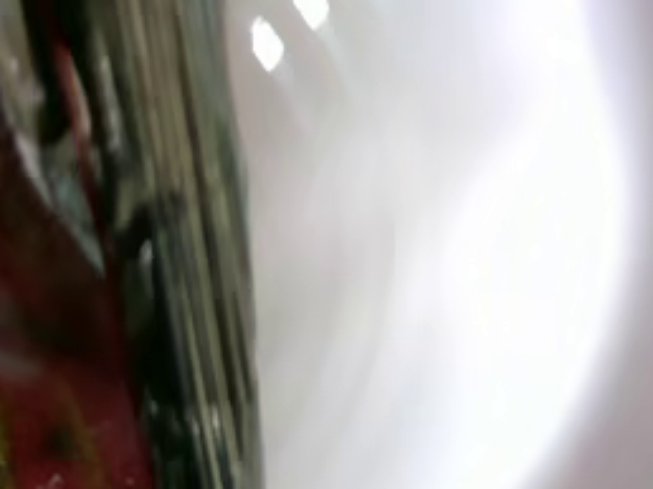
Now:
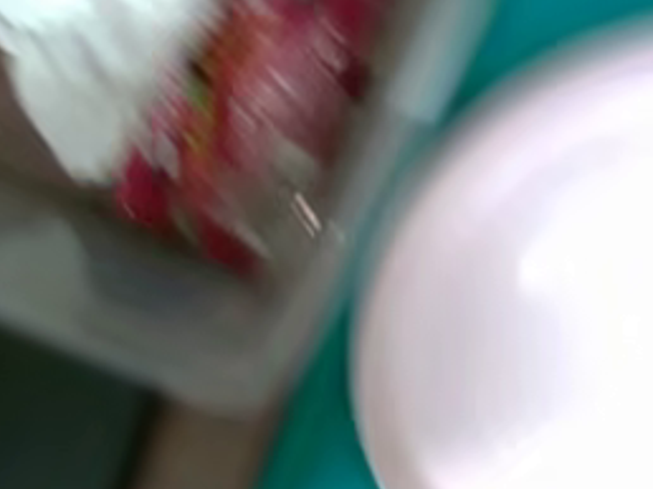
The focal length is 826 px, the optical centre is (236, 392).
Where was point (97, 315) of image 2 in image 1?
out of view
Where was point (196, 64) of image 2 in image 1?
out of view
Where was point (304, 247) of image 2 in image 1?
out of view
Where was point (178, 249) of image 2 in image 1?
out of view
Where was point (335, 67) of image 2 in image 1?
out of view
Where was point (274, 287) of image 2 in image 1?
out of view
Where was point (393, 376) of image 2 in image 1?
out of view
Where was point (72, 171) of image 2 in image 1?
out of view
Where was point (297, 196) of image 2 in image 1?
out of view
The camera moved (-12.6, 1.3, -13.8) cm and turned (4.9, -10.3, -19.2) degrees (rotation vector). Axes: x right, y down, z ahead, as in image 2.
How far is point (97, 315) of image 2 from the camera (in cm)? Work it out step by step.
In image 1: out of view, so can't triangulate
Depth ≈ 19.2 cm
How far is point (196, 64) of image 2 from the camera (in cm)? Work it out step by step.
In image 1: out of view, so can't triangulate
Depth ≈ 24.7 cm
